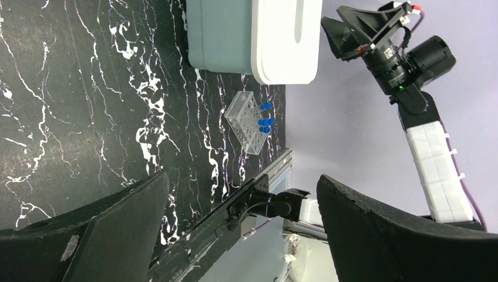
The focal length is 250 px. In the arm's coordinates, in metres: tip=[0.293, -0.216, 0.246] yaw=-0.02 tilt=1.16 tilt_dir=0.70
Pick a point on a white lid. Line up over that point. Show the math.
White lid: at (284, 56)
Going straight down, the gripper lands at: (49, 134)
Offset right in the picture ≈ 0.239 m
Offset up in the picture ≈ 0.091 m
Picture right, in the arm's axes = (cos(yaw), sin(yaw)) = (cos(-0.02), sin(-0.02)) = (1.000, -0.020)
Picture up, in the arm's axes = (-sin(yaw), cos(yaw)) = (0.020, 1.000)
Move = offset right × picture right + offset up × picture up = 0.239 × (1.000, -0.020) + 0.091 × (0.020, 1.000) = (0.241, 0.086) m
Target = tip + move = (0.293, -0.216) + (0.241, 0.086) = (0.534, -0.130) m
Length of the move = √(0.241² + 0.086²) = 0.256 m
Lined up already (within 0.02 m)? 0.256 ≥ 0.02, so no
